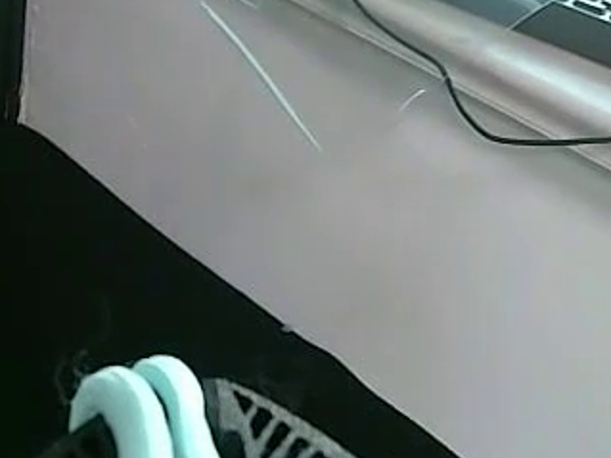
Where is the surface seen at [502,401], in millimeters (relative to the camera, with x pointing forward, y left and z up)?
(537, -122, -107)

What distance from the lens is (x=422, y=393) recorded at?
58.4 cm

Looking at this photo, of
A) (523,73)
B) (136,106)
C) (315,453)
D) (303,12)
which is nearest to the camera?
(315,453)

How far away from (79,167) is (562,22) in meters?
0.490

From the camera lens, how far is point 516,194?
476 mm

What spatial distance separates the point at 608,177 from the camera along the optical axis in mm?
435

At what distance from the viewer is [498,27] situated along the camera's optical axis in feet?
1.453

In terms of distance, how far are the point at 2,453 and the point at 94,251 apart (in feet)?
0.724

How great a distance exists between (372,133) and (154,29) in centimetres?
21.6

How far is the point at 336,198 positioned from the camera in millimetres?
576

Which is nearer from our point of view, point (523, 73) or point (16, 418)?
point (523, 73)

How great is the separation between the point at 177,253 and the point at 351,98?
0.835 ft

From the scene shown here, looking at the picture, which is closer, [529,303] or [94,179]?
[529,303]

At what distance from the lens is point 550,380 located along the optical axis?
508 millimetres

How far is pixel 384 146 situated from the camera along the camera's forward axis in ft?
1.733

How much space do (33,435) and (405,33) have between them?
0.327 meters

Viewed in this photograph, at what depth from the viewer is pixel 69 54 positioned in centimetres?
74.6

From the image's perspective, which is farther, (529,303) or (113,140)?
(113,140)

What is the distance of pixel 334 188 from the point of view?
1.883 ft

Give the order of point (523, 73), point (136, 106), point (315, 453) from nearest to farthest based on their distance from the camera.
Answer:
point (315, 453), point (523, 73), point (136, 106)

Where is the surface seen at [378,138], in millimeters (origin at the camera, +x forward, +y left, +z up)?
(529, -44, 54)

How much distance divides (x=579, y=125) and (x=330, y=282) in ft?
0.802

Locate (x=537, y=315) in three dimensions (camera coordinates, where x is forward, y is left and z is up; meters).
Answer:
(0.497, -0.132, -0.049)
